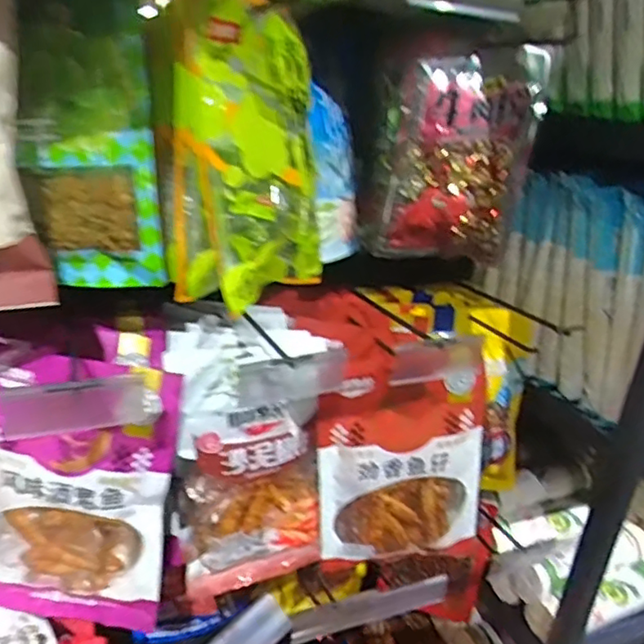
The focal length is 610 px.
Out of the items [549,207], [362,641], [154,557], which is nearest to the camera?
[154,557]

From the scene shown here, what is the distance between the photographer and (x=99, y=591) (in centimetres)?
61.4

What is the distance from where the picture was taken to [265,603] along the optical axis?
24.62 inches

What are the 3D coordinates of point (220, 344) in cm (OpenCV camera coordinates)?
(-11.0, 2.4, 65.9)

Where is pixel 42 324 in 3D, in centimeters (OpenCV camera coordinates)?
(-28.9, 0.3, 63.1)

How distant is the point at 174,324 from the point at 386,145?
1.111ft

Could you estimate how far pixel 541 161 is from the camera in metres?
0.837

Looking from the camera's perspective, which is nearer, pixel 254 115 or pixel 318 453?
pixel 254 115

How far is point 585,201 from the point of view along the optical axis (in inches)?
29.28

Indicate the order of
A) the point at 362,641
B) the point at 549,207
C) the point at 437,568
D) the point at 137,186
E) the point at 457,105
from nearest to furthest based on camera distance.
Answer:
the point at 137,186 < the point at 457,105 < the point at 549,207 < the point at 437,568 < the point at 362,641

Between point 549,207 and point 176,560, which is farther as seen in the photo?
point 549,207

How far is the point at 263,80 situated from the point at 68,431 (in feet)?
1.190

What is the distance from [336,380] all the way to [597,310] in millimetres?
384

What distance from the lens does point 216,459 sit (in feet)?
1.996

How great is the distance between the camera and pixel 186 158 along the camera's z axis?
0.505 metres

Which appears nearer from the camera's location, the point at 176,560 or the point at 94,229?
the point at 94,229

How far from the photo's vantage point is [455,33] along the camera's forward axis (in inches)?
25.68

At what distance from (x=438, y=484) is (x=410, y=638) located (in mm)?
545

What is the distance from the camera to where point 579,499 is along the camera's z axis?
40.76 inches

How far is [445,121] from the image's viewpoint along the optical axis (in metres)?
0.683

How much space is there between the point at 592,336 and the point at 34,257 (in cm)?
65.8

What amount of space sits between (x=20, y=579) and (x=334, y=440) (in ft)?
1.137

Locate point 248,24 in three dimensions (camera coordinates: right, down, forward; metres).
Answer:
(-0.061, -0.249, 0.510)
